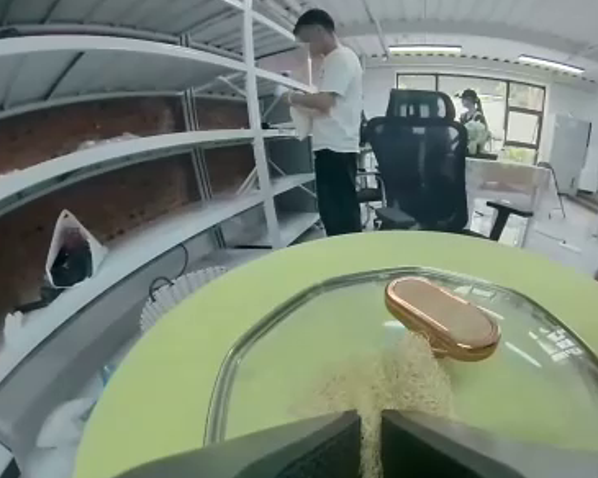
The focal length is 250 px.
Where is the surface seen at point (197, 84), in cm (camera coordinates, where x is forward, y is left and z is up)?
(170.6, 75.1, 110.0)

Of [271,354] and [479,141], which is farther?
[479,141]

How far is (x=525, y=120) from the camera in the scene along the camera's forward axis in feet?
13.315

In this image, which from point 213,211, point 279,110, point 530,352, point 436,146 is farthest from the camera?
point 279,110

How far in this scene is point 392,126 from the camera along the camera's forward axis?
3.529 feet

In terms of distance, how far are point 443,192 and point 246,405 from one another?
4.085 feet

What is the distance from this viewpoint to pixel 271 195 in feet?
6.129

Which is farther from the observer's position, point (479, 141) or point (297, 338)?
point (479, 141)

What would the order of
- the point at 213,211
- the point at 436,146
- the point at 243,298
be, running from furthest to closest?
the point at 213,211 → the point at 436,146 → the point at 243,298

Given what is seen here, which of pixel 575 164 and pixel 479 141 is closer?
pixel 479 141

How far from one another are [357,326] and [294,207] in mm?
2804

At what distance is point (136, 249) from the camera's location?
1.082 metres

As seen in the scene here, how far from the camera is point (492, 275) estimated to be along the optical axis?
0.246 m

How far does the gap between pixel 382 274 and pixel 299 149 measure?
267.2 centimetres

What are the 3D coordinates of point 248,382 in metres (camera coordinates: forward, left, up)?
(0.173, 0.044, -0.106)

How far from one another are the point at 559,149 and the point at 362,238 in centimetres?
669.8

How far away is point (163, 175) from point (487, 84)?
6.177m

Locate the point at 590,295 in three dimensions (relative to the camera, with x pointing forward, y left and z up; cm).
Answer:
(16.4, -34.7, -5.0)

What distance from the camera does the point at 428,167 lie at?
108.0 centimetres

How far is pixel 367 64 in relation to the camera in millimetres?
4847

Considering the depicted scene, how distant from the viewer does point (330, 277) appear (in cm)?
30.7

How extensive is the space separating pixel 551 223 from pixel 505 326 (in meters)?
3.848

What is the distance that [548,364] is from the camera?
0.112 meters
